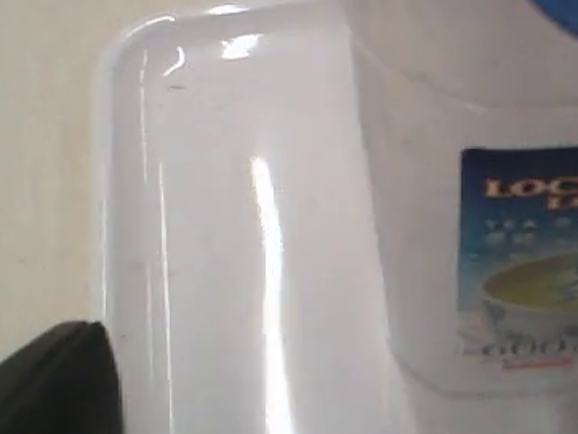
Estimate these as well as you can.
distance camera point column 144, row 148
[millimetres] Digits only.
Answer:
275
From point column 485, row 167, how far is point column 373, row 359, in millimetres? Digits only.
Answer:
118
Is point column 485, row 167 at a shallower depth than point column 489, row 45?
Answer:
no
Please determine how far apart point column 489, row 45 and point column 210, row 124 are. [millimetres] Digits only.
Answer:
193
